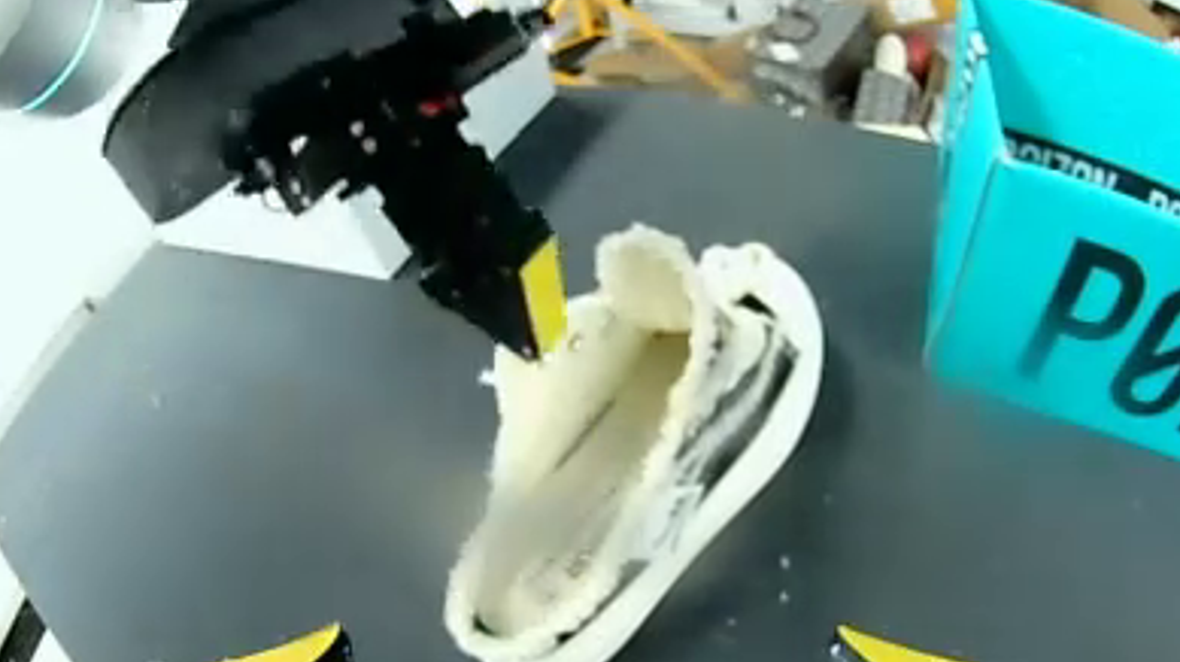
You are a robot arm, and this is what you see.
[INFO] the shoe near (674, 332) width estimate: 4.9 inches
[INFO] the shoe near (674, 332) / the insole near (547, 545) distance: 4.6 inches
